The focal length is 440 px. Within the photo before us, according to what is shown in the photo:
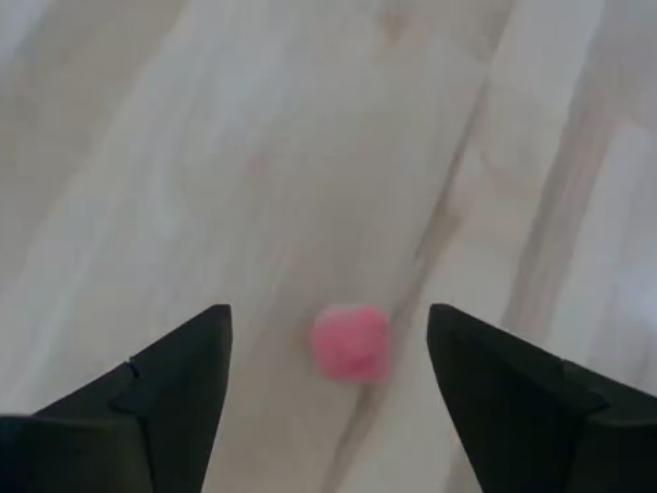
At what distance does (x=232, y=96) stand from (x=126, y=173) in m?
0.056

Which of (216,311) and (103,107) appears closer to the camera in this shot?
(216,311)

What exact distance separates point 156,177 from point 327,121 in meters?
0.078

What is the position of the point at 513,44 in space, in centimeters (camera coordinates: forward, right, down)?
(23.4, 9.4, -10.3)

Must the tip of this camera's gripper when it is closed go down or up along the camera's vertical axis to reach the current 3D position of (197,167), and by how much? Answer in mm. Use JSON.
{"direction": "up", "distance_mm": 53}

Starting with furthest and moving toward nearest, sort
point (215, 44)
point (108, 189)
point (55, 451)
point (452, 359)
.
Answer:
1. point (215, 44)
2. point (108, 189)
3. point (452, 359)
4. point (55, 451)

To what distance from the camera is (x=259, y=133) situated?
0.624 feet

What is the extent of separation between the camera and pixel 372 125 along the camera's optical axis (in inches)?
8.04

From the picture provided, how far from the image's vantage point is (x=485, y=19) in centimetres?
23.3

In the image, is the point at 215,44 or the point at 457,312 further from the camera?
the point at 215,44

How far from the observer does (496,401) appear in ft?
0.260

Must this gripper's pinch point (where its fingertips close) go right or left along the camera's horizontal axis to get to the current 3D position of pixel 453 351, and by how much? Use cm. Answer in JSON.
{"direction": "right", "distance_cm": 2.5}

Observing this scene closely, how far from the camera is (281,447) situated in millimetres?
166

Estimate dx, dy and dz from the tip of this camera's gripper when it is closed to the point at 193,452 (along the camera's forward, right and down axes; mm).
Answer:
(-34, -25, 16)

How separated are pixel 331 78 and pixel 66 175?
12.2 cm

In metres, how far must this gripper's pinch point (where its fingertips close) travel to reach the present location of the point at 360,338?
0.053

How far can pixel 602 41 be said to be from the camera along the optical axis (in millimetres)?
249

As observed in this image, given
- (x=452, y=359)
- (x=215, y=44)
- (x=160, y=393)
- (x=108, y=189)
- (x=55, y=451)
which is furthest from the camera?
(x=215, y=44)

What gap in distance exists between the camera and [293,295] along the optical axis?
179mm

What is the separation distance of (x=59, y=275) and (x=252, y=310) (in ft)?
0.243

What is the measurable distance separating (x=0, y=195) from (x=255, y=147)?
10.1 cm

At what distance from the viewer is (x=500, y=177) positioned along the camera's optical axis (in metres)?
0.215

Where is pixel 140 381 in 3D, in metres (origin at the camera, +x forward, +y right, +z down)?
(0.065, -0.029, 0.020)

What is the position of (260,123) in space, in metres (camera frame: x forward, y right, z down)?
(0.191, -0.030, -0.053)

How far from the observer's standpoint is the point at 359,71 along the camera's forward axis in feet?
0.685

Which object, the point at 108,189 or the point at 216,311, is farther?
the point at 108,189

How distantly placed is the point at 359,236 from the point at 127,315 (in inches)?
3.88
